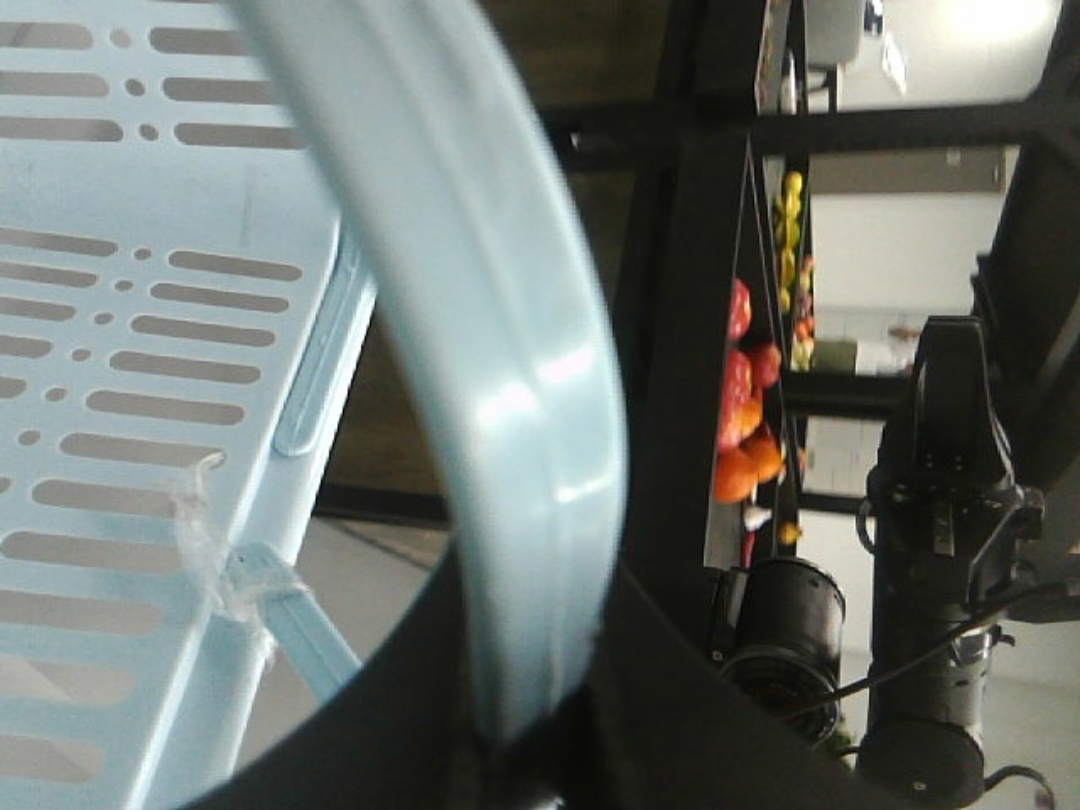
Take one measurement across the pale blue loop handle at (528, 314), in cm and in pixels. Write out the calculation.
True size ≈ 1.8 cm
Opposite edges: (402, 358), (599, 290)
Size in the image = √((599 - 402)² + (358 - 290)²) = 208 px
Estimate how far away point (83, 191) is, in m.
0.302
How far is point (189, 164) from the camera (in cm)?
30.5
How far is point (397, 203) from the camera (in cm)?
6.2
